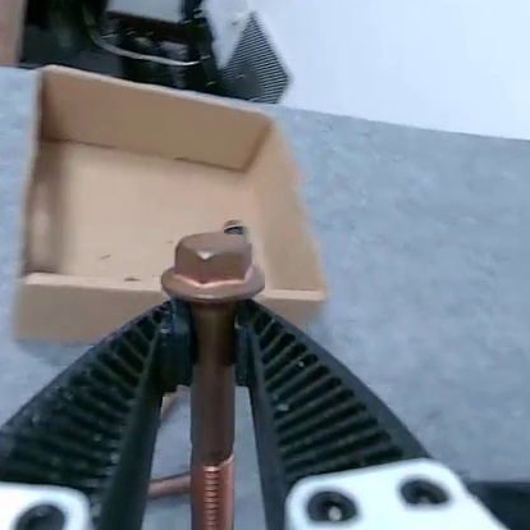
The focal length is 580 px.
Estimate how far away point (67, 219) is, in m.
0.443
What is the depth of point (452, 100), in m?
0.825
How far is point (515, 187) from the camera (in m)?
0.667
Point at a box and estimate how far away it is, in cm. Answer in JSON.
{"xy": [140, 165], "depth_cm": 50.4}
